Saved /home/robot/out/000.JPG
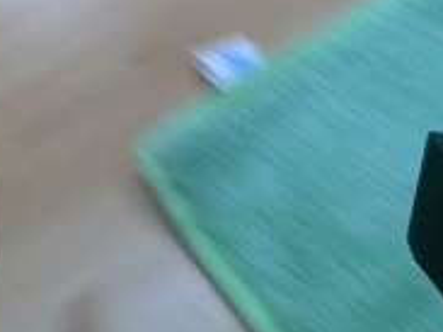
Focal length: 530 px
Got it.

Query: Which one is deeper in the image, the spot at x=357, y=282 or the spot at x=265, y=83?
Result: the spot at x=265, y=83
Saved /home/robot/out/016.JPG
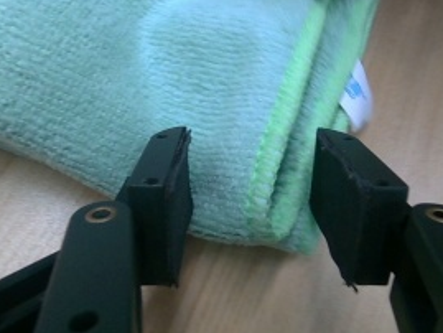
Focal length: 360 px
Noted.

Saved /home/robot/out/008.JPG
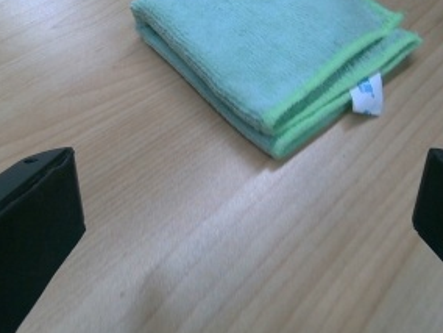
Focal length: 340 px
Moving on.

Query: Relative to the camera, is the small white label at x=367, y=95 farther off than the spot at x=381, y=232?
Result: yep
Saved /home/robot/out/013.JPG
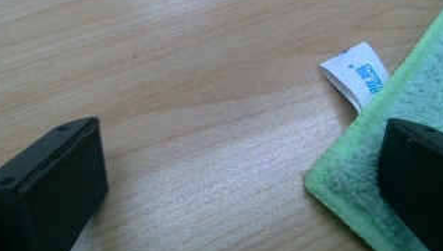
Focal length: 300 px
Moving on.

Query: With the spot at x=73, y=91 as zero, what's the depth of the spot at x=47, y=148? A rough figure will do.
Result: -0.04 m
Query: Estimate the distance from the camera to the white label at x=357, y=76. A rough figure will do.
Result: 0.11 m
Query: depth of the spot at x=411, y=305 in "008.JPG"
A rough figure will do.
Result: 0.14 m
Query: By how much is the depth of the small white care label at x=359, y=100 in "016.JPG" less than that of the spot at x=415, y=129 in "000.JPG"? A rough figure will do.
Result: 0.04 m
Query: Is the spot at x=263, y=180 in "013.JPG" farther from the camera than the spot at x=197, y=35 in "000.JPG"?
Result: nope
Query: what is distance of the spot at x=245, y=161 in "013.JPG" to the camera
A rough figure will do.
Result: 0.10 m
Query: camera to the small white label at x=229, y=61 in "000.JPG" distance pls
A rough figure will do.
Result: 0.18 m
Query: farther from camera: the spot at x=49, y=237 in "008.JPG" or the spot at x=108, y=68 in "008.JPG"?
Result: the spot at x=108, y=68 in "008.JPG"
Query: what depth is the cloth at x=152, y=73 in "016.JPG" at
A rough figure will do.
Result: 0.12 m
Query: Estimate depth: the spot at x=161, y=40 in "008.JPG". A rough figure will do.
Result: 0.19 m
